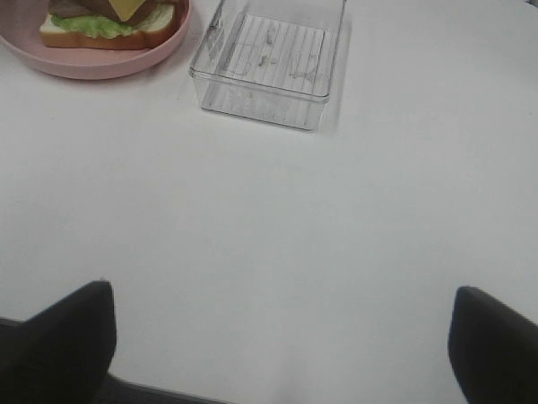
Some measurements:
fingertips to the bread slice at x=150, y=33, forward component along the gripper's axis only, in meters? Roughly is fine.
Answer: The bread slice at x=150, y=33 is 0.40 meters ahead.
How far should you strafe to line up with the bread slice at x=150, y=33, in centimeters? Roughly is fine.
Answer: Maybe 13 centimeters left.
